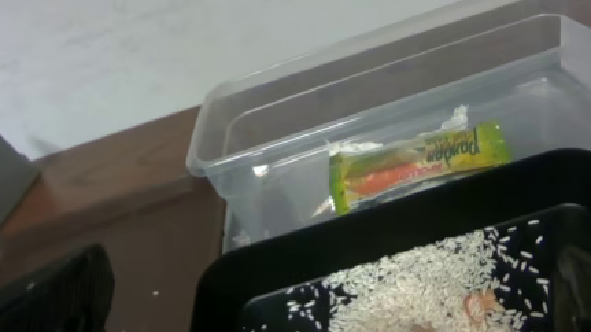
**Question:** I need to line up with the black tray at pixel 565,187. How far sideways?
**Answer:** 0.162 meters to the right

